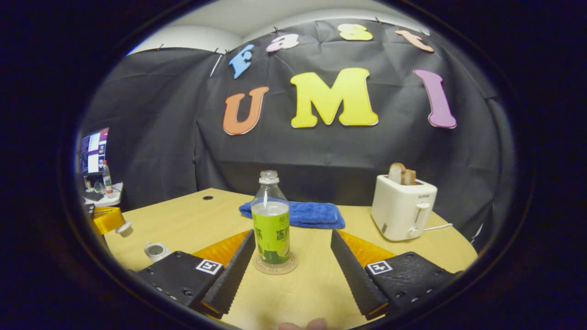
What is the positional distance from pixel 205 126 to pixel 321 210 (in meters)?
1.032

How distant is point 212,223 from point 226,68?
4.460ft

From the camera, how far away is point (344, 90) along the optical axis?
1.681 ft

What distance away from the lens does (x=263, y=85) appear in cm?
71.6

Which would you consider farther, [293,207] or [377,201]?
[293,207]

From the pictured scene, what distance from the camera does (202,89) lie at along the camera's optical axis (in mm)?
961

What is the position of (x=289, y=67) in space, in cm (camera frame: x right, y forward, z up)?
(-3.1, 62.9, 63.5)

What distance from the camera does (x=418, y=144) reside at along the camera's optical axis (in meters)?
0.386

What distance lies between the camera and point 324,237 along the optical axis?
361mm

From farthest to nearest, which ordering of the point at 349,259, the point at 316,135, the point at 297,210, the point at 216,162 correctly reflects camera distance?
1. the point at 216,162
2. the point at 316,135
3. the point at 297,210
4. the point at 349,259

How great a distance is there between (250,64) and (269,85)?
38.6cm

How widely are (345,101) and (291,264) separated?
0.637 m

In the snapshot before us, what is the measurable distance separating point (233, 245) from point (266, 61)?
107.3 centimetres

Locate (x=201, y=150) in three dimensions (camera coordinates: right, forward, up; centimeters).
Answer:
(-71.4, 95.5, 16.1)

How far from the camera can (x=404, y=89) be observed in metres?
0.374

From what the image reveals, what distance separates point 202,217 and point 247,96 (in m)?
0.777

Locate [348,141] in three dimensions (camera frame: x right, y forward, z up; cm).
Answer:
(20.6, 52.9, 11.9)

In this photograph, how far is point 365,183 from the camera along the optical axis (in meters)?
0.520

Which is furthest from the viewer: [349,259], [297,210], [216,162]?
[216,162]

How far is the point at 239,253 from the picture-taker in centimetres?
9.2

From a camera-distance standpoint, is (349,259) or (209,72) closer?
(349,259)

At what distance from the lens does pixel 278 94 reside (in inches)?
26.29

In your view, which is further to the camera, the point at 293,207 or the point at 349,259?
the point at 293,207
